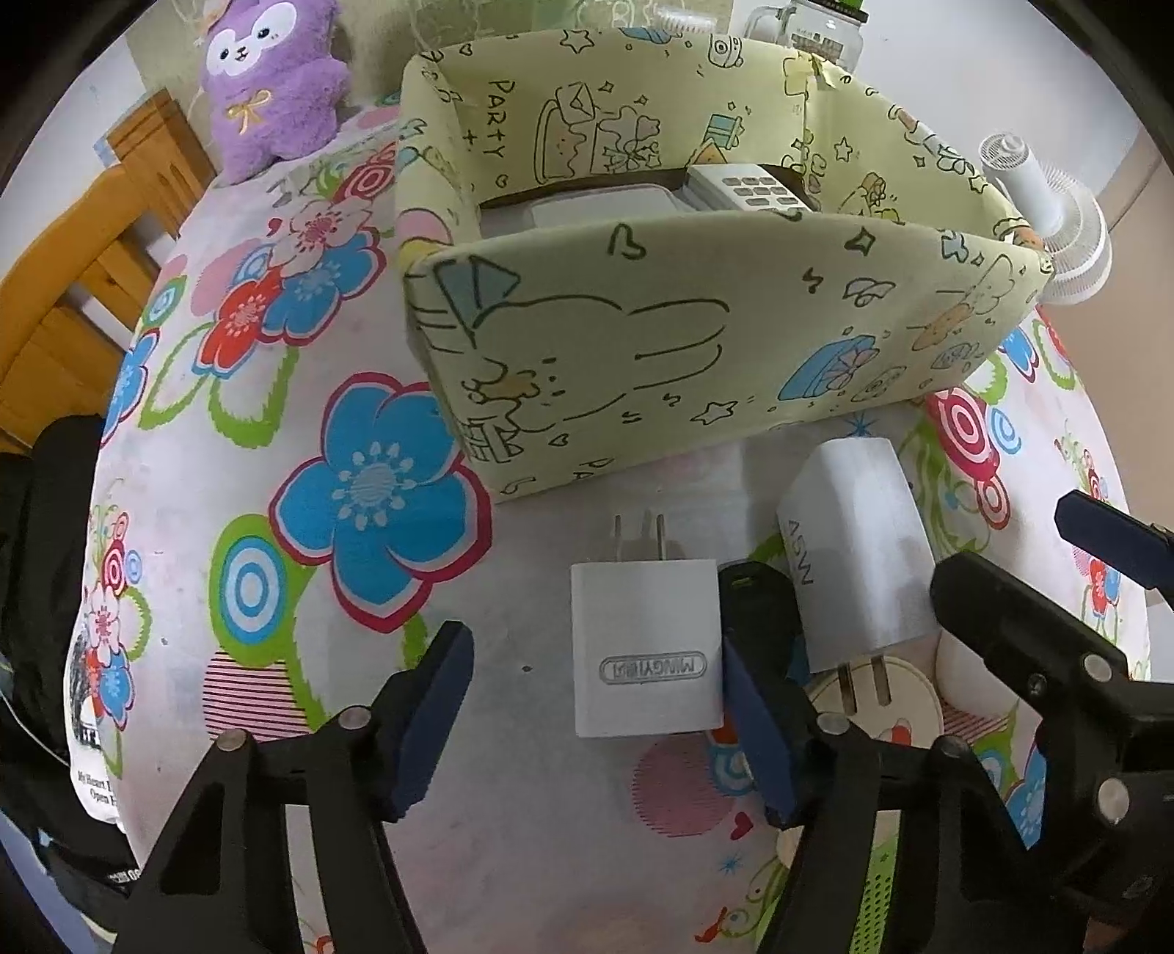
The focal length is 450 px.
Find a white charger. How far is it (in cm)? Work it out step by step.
Position in the image: (646, 621)
Edge pixels: (572, 627), (720, 623)
Size in the image = sqrt((720 - 572)**2 + (627 - 623)**2) = 148 px
Real size ~ 3.8 cm
Distance from the camera = focal length * real size / size in the image = 450 * 3.8 / 148 = 11.6 cm
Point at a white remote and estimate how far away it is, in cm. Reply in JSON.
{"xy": [743, 187], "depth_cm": 15.7}
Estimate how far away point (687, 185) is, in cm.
17.3
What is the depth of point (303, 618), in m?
0.130
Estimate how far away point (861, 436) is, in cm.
15.5
